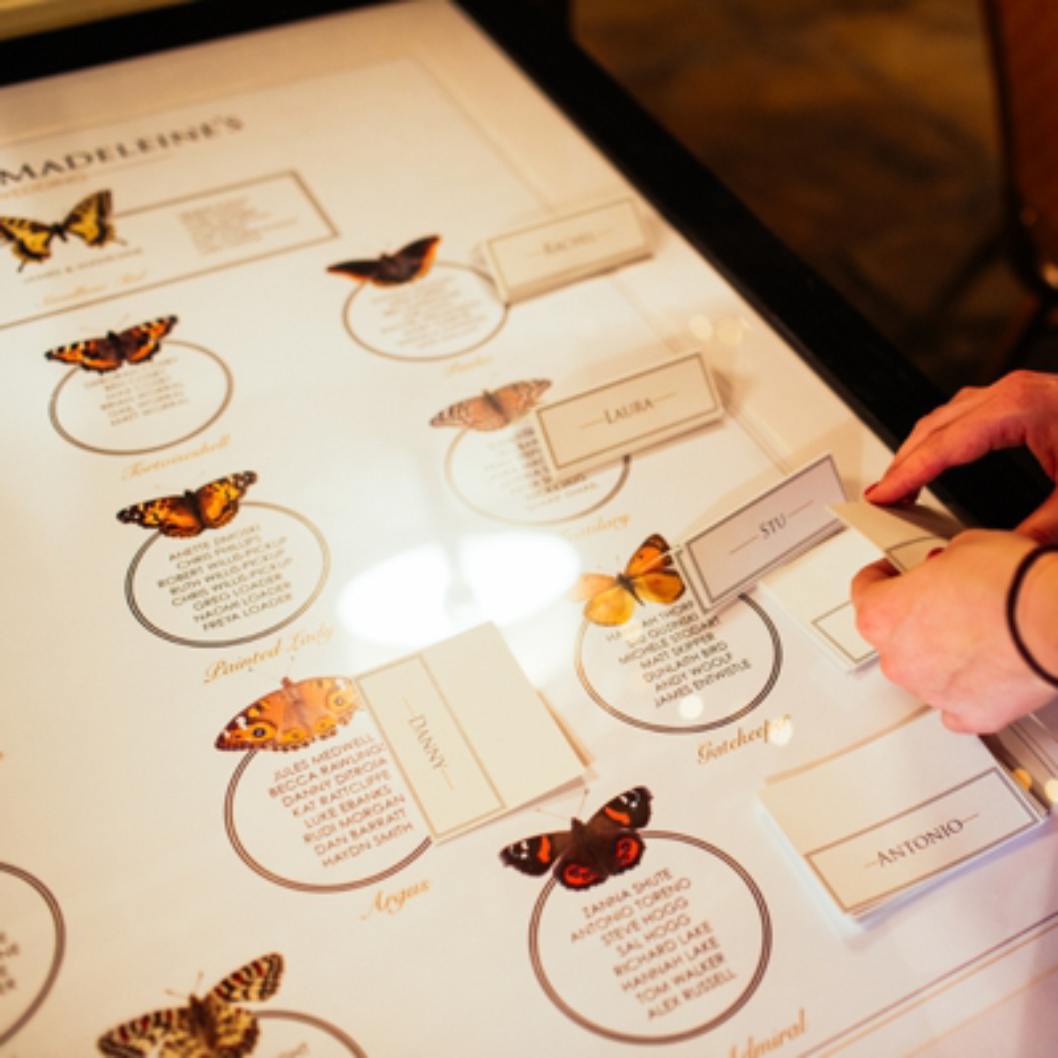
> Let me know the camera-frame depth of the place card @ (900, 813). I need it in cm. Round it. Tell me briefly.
Approximately 67 cm.
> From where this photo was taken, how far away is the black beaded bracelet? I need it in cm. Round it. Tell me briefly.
About 64 cm.
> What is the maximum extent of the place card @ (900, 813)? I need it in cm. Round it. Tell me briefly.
Around 10 cm, longest side.
